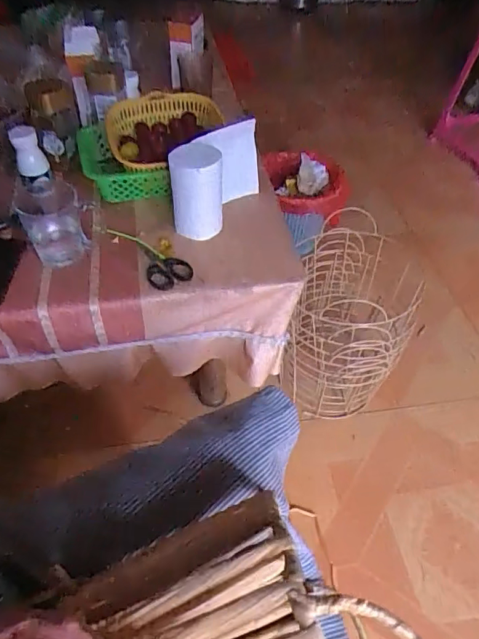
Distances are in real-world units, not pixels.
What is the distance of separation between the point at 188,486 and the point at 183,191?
1.406 feet

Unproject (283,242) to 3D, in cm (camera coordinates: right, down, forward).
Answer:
(8.7, -15.3, 91.7)

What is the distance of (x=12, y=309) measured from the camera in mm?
614

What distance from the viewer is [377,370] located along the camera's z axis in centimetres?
86.7

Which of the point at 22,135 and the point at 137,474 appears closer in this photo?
the point at 137,474

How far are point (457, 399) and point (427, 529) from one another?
1.042 ft

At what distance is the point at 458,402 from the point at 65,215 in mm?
905

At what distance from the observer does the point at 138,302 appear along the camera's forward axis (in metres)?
0.636

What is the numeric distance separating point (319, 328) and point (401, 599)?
0.485 m

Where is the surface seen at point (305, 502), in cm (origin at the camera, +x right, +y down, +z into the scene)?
(12.5, 34.8, 88.2)

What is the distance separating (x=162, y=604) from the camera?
28.7 cm

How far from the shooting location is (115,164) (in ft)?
2.831

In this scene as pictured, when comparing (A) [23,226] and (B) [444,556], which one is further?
(B) [444,556]

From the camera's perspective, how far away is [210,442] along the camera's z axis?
1.473 feet

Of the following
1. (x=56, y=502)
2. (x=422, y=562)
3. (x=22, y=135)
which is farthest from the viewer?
(x=422, y=562)

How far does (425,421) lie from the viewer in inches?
39.89

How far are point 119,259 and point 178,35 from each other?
58.8 centimetres

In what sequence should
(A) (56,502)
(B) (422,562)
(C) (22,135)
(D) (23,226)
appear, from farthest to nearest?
(B) (422,562), (C) (22,135), (D) (23,226), (A) (56,502)

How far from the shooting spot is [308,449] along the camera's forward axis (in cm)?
94.9

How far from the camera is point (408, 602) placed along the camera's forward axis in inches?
31.18

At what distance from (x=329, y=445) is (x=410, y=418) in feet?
0.667

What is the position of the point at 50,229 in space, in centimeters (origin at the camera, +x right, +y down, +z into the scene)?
(-26.8, -12.7, 65.8)

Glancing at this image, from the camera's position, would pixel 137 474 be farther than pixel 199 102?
No
